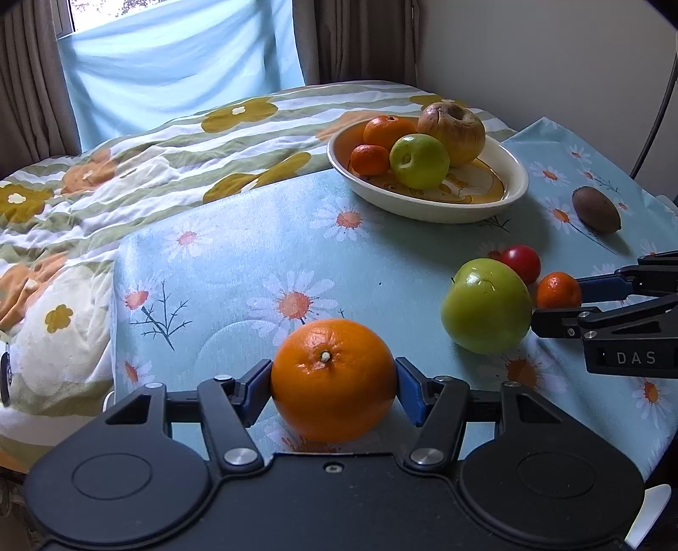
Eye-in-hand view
The range from the camera to the tangerine @ (559,289) is 7 inches.
Measured across, the orange @ (333,374) comes to 2 inches.
Out of the orange @ (333,374) and the green apple @ (486,313), closest to the camera is the orange.
